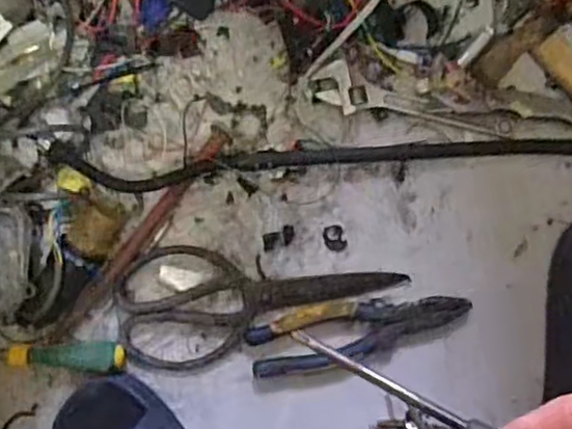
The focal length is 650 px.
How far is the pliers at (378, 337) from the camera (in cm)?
59.5
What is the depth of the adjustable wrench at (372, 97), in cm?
61.2
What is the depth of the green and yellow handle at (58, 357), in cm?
58.2
